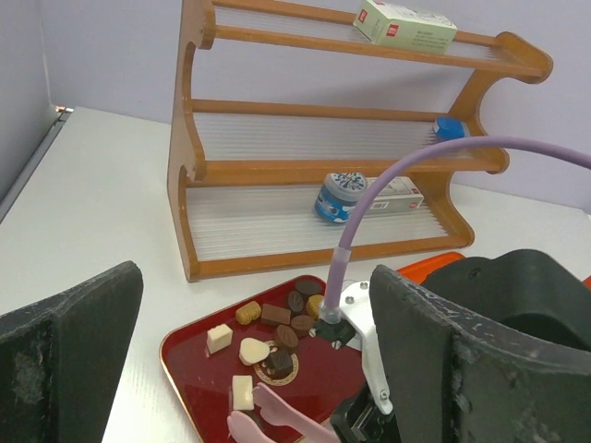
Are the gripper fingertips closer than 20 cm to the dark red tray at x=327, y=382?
No.
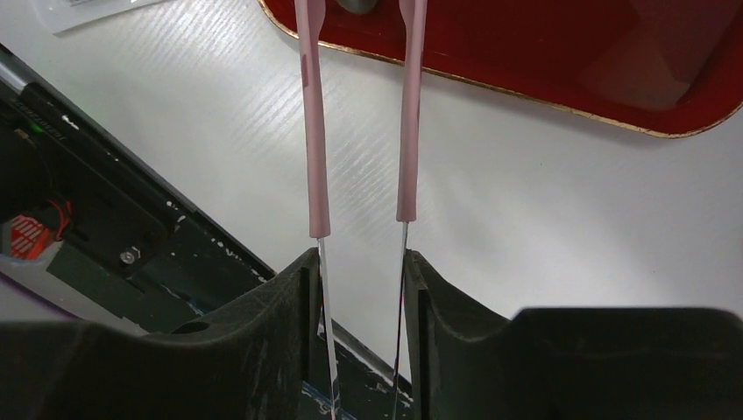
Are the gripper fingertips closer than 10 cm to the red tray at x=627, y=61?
No.
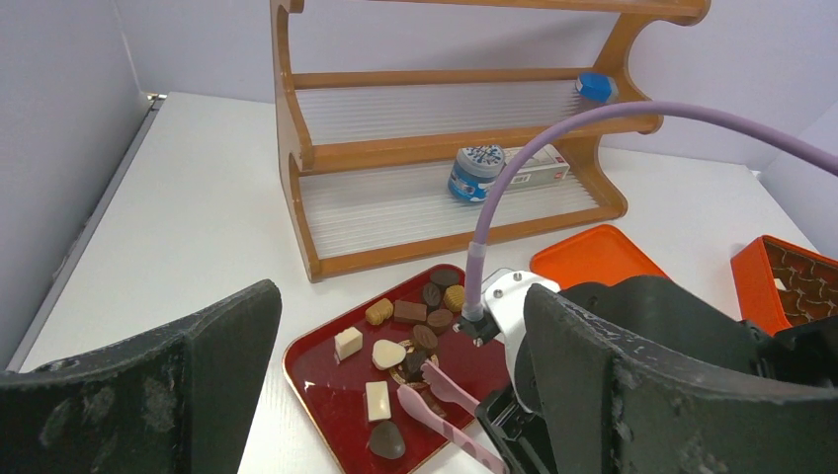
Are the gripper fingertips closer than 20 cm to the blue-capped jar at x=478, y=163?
No.
